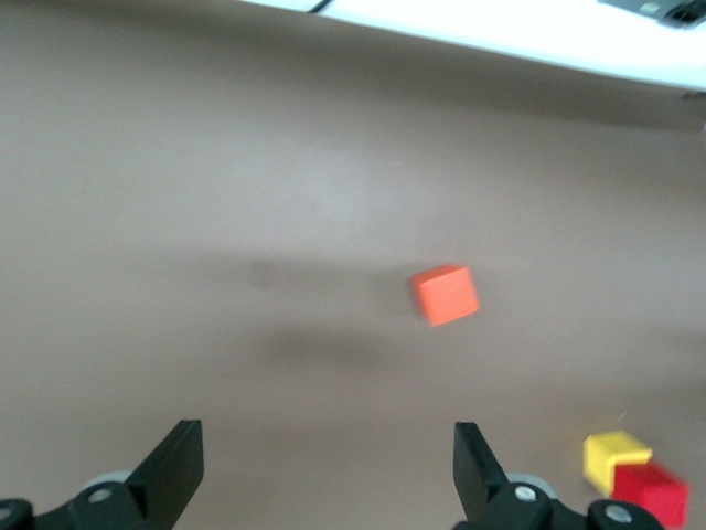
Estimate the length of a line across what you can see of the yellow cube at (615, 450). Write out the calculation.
Actual size ≈ 7.8 cm
Edges: (585, 477), (632, 436)
Size in pixels = √((632 - 585)² + (477 - 436)²) = 62 px
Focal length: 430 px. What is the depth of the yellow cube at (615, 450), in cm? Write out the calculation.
Distance = focal length · actual size / size in pixels = 430 · 7.8 / 62 = 54.1 cm
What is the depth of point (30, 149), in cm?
43.9
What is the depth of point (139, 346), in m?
0.471
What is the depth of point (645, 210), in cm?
50.8
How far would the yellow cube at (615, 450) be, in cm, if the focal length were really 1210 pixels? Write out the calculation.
Distance = focal length · actual size / size in pixels = 1210 · 7.8 / 62 = 152.2 cm
